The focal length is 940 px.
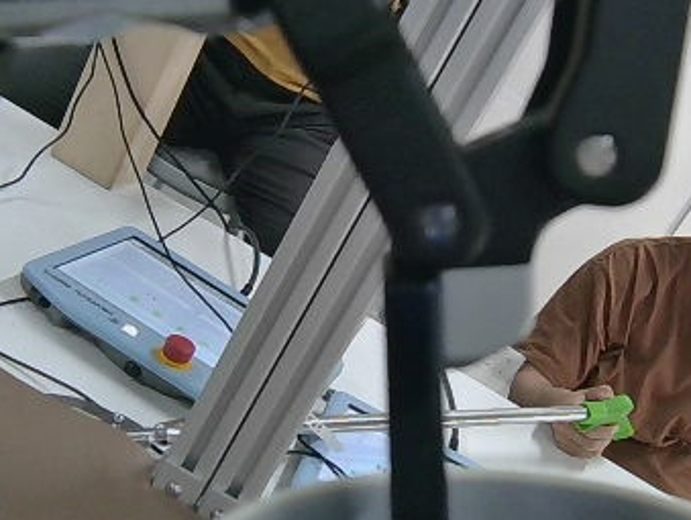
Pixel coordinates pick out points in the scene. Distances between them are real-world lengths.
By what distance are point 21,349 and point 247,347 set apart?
1.219 feet

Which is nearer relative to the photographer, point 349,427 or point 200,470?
point 200,470

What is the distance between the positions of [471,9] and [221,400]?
26.5 cm

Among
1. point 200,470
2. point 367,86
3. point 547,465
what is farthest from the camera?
point 547,465

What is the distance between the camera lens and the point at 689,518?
135mm

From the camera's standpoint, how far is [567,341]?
1512 millimetres

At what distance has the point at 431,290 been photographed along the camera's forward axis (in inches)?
4.40

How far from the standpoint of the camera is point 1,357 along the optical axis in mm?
823

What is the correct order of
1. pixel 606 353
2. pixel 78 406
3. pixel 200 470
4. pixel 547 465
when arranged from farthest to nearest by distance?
pixel 606 353 → pixel 547 465 → pixel 78 406 → pixel 200 470

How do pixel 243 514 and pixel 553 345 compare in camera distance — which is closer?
pixel 243 514

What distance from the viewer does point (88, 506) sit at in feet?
1.807

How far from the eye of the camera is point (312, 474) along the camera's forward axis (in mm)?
827

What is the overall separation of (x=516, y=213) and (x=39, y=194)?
1.094 meters

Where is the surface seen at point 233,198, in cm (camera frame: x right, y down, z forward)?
(-17.9, -9.7, 152.7)

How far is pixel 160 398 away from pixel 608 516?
763 mm

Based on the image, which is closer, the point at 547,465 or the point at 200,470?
the point at 200,470

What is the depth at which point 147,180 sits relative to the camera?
4.432ft

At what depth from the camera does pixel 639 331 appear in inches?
58.85

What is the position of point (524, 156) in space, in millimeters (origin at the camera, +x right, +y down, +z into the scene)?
(21, -12, 108)

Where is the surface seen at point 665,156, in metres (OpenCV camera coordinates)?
(0.037, -0.012, 0.107)

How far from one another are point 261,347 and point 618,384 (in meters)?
1.080

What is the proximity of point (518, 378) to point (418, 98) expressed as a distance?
4.726 feet

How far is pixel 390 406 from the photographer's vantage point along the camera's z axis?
0.375 ft
